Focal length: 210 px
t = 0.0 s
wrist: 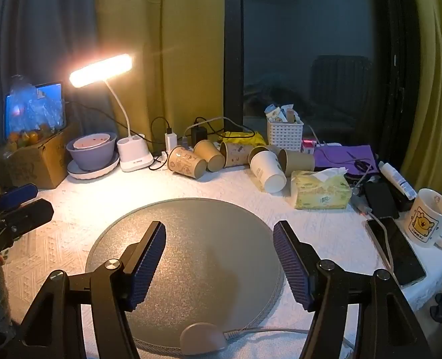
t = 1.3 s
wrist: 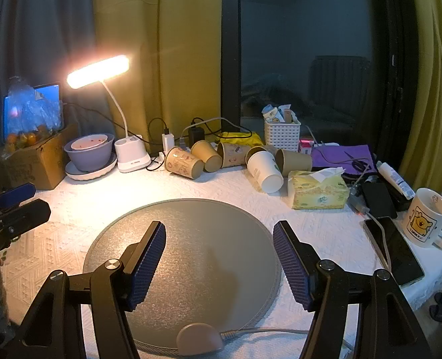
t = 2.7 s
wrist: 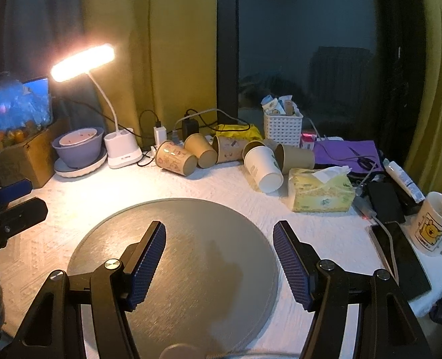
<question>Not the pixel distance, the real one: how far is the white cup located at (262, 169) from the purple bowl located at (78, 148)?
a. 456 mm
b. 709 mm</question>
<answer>a</answer>
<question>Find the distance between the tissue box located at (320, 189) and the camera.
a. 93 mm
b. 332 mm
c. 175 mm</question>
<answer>b</answer>
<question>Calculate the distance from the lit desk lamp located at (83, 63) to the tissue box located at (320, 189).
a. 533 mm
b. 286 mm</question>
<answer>a</answer>
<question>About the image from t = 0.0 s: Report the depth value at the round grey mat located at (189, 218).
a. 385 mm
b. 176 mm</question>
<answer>a</answer>
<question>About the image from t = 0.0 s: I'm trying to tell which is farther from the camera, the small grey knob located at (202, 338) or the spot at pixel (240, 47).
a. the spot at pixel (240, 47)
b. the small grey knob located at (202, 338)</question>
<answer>a</answer>
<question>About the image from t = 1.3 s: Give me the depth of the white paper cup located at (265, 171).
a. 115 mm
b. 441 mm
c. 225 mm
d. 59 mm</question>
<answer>b</answer>
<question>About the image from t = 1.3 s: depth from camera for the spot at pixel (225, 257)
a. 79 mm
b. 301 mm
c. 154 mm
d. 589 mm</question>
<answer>b</answer>
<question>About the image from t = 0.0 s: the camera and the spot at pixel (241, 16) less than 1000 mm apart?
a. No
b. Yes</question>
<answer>b</answer>
